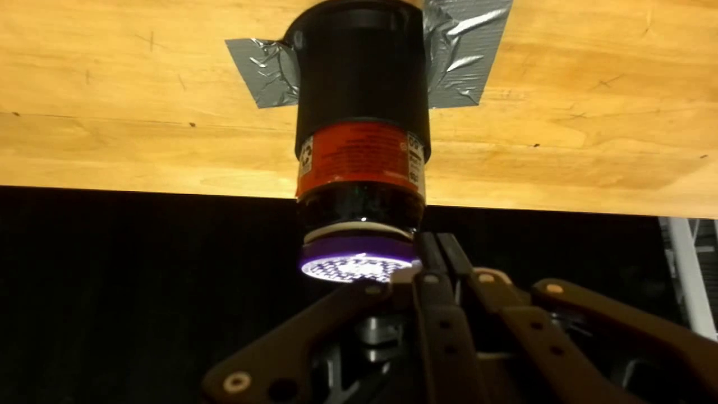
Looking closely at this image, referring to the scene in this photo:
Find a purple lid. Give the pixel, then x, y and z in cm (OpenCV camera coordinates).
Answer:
[356, 248], at (-0.2, 2.0, 18.9)

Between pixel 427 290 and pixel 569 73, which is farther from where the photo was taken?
pixel 569 73

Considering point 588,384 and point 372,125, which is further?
point 372,125

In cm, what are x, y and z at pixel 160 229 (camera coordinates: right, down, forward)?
(-35.4, 4.5, 73.2)

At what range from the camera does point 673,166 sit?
0.411 m

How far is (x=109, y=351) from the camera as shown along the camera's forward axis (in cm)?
65.1

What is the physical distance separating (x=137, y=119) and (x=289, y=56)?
0.158 metres

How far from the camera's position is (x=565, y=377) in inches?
3.10

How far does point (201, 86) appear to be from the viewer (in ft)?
0.962

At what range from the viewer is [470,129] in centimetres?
34.8

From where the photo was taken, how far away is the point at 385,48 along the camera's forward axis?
23.0cm

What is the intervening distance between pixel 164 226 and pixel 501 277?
0.724 metres

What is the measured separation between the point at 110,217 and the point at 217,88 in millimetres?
555

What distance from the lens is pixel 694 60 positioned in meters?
0.268

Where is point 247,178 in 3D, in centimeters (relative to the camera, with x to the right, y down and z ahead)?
(-12.0, -2.8, 43.9)

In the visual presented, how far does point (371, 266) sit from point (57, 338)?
677 millimetres

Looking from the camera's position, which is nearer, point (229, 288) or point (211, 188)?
point (211, 188)

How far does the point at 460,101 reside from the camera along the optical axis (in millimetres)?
308
